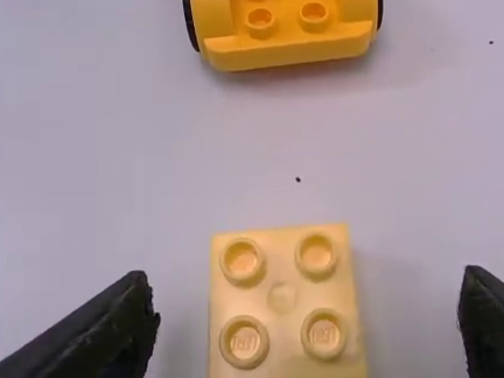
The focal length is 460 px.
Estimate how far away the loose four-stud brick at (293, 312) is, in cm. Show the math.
Real span ≈ 3.1 cm
Opposite edges: (209, 312), (358, 312)
Apparent span = 358 - 209 = 149 px
Depth = focal length * real span / apparent span = 460 * 3.1 / 149 = 9.6 cm
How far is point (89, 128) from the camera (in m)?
0.15
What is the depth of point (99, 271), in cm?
12.2
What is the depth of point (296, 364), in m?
0.09
